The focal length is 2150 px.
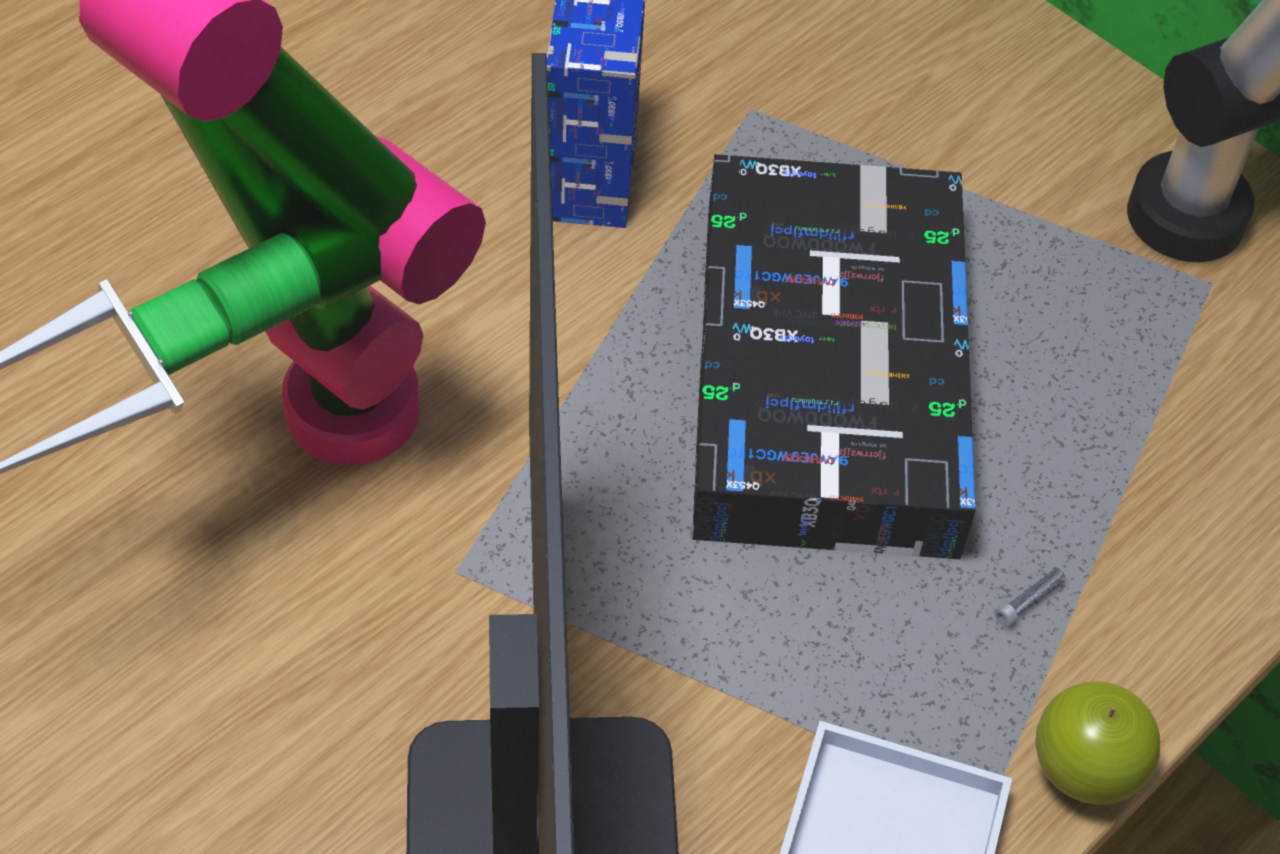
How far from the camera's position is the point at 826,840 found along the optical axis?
135.9 centimetres

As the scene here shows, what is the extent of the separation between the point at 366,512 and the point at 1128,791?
0.54 metres

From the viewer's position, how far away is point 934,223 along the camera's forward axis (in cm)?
158.8

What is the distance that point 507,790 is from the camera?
3.837 feet

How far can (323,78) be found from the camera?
1.73 metres

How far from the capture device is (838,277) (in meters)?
1.55

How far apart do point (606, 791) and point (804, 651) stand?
17.3 cm

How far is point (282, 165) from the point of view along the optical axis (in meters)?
1.22

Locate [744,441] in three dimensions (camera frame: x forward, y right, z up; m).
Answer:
(1.464, 0.071, -0.010)

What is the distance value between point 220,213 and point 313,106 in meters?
0.46

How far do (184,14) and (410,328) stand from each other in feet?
1.26

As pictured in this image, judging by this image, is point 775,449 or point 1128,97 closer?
point 775,449

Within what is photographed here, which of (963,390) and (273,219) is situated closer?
(273,219)

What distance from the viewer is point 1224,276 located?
165.3cm

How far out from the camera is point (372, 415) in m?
1.50

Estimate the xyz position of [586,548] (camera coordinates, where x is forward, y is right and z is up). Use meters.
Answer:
(1.481, -0.037, -0.084)

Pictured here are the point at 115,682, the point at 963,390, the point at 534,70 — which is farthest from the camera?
the point at 963,390
